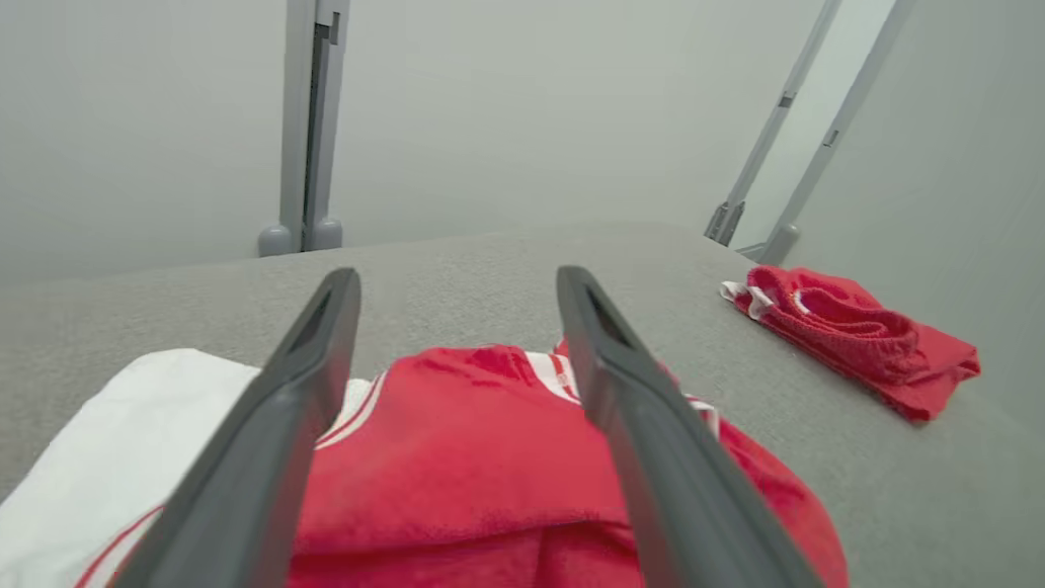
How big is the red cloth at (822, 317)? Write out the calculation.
True size ≈ 17.5 cm
Endpoints: (748, 277), (954, 390)
Apparent size = √((954 − 748)² + (390 − 277)²) = 235 px
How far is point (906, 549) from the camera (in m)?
0.240
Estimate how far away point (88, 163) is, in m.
0.494
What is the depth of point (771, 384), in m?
0.332
